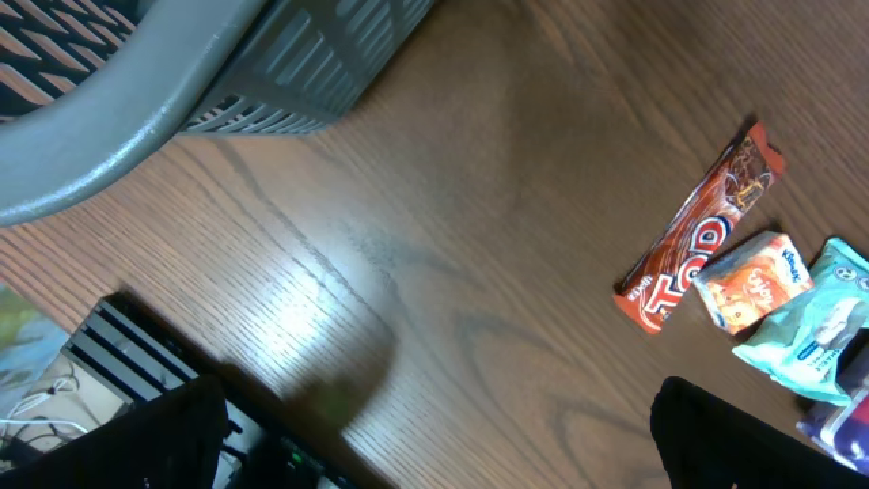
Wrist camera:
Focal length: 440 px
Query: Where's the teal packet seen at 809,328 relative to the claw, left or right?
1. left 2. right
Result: 2
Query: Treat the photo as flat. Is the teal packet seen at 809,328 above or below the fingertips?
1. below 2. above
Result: 2
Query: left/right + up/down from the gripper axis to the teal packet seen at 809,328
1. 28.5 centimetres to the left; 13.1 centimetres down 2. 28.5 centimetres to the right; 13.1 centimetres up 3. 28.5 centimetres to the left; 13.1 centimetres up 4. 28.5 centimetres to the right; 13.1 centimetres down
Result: 4
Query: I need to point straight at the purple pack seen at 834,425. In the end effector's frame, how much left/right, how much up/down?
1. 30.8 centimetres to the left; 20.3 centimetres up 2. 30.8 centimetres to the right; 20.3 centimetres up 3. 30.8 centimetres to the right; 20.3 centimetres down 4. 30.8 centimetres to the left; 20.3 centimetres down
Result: 3
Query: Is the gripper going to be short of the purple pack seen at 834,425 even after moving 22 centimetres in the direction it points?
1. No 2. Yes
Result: 1
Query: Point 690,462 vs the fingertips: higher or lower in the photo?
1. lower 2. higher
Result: 1
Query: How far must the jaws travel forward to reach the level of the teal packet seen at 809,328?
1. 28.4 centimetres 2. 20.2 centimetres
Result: 2
